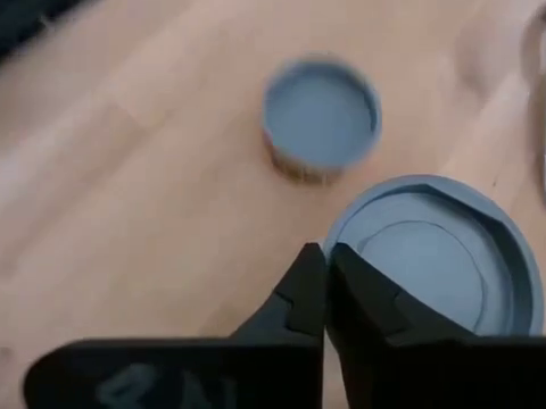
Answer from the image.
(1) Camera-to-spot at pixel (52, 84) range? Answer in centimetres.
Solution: 21.9
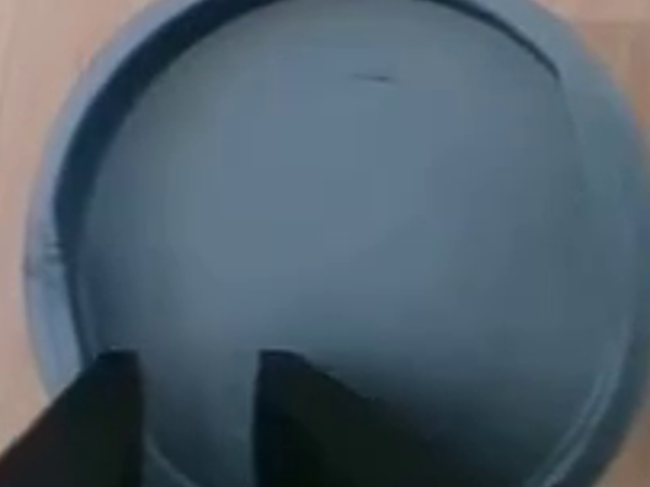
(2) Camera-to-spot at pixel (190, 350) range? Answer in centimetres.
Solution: 11.0
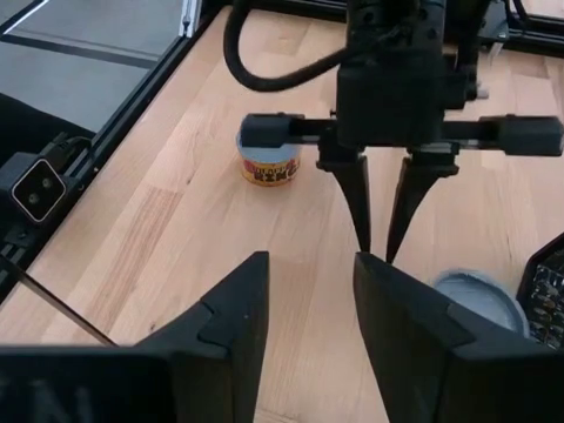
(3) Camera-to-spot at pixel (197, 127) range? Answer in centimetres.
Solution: 42.5
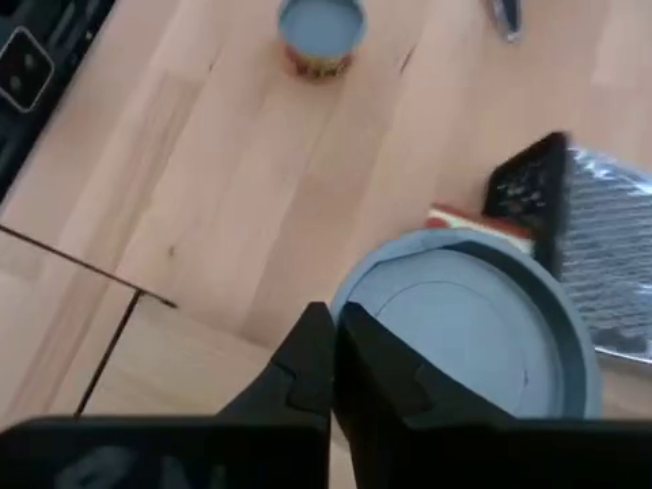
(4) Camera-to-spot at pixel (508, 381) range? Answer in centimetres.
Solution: 11.1
